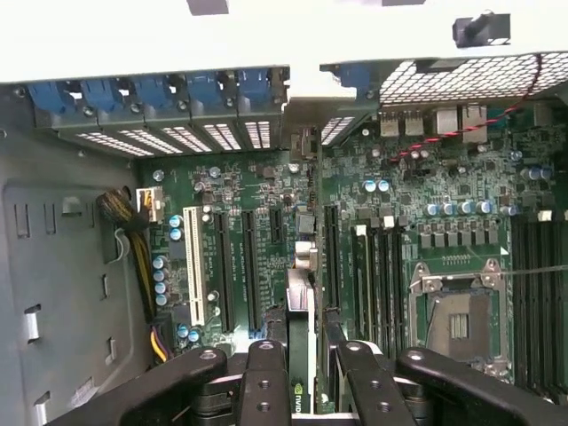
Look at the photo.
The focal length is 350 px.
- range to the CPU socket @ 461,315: 269 mm
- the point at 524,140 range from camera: 266 mm
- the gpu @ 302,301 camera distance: 143 mm
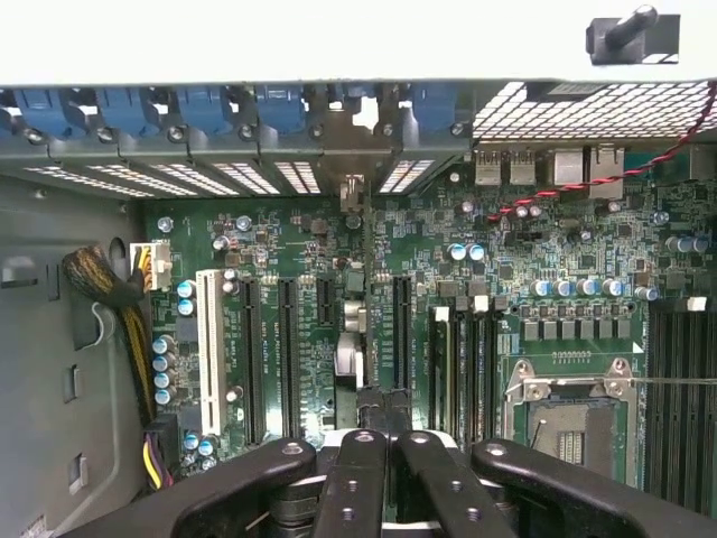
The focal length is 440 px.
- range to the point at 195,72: 86 mm
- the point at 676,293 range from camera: 246 mm
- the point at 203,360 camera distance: 228 mm
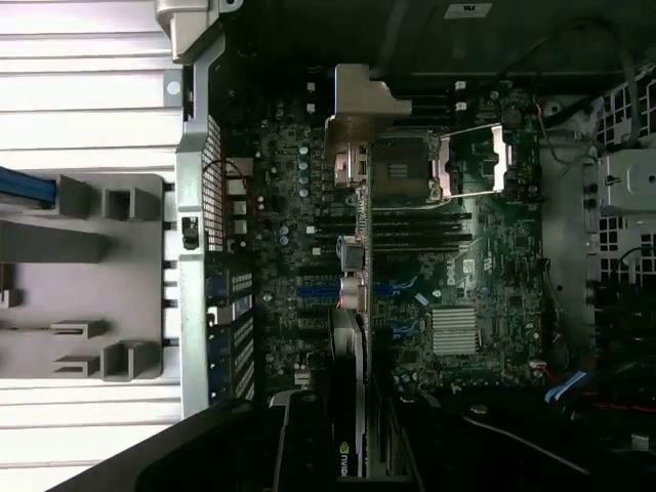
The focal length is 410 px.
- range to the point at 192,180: 246 mm
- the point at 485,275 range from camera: 397 mm
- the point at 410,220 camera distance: 396 mm
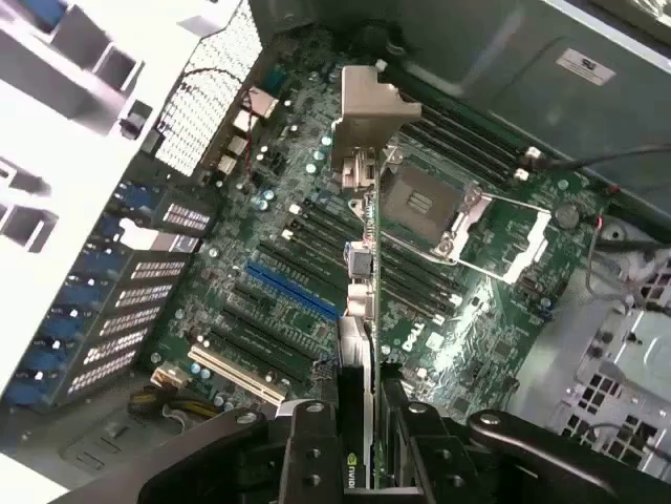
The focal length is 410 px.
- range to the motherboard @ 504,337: 347 mm
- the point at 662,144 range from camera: 265 mm
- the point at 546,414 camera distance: 363 mm
